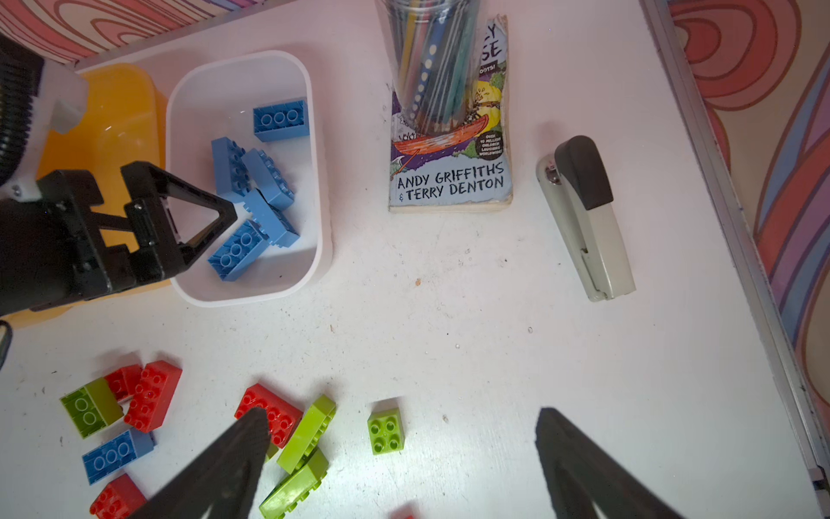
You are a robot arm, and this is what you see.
Query: In the camera's view, which way, left or right, should the blue lego located at (131, 444) be pushed to move it away from the gripper?
Result: left
Query: If the gripper sweeps from the far right of the camera view to the far left, does it pass the book before or after passing its current position?
Result: before
Query: If I want to set a napkin beside the green lego located at (312, 426) on the side facing the blue lego located at (131, 444), which side of the green lego located at (312, 426) is that in the image, left or right?
Result: left
Query: To make space for a caption beside the book, away from the green lego located at (312, 426), should the image be padded on the left or right edge?
Result: right
